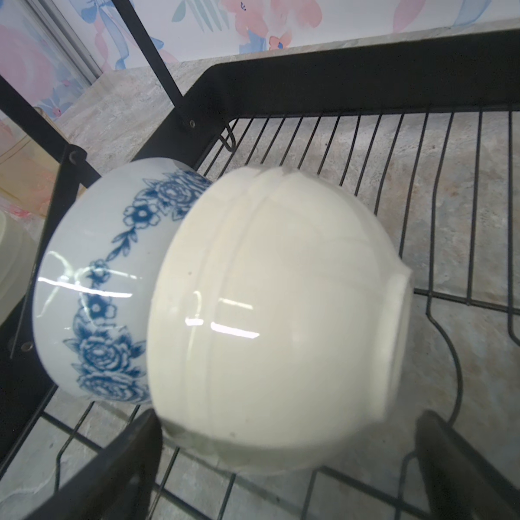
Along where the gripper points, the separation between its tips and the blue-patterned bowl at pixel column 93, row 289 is 0.9 in.
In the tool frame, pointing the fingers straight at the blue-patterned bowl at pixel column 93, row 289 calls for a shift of 2.5 in left and 1.4 in up.
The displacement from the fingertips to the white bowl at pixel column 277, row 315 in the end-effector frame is 0.1 in left, 1.7 in up and 0.1 in back.
